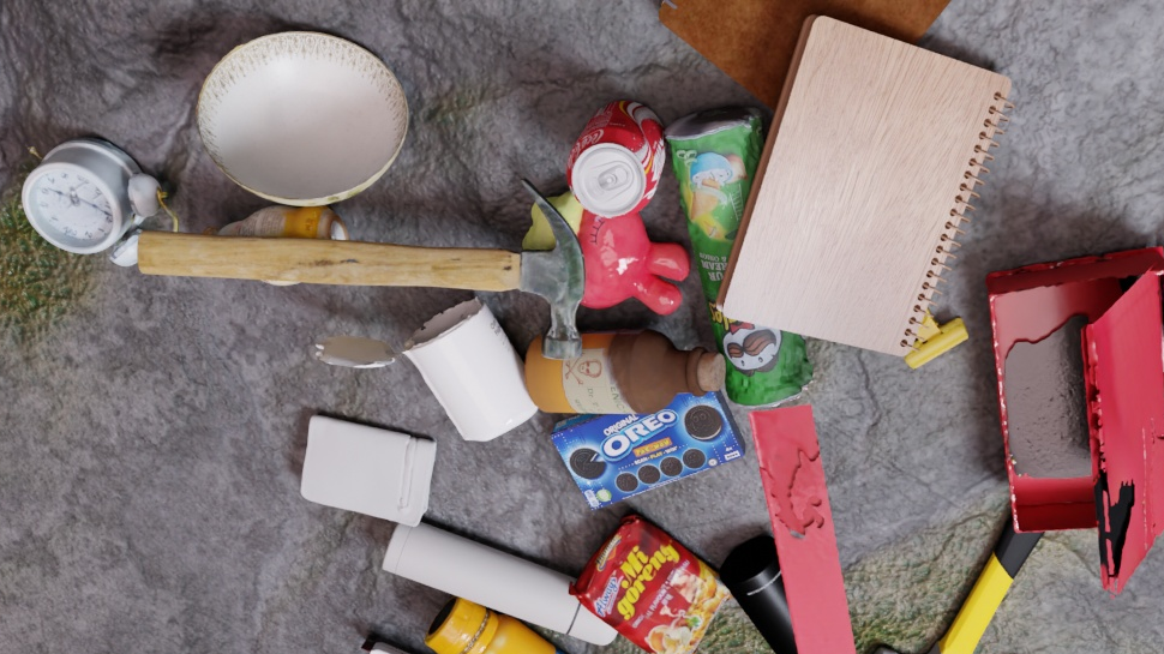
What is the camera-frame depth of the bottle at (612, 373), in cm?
87.0
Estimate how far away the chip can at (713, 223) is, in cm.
83.3
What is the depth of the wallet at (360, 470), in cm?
98.9
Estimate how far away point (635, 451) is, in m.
0.931
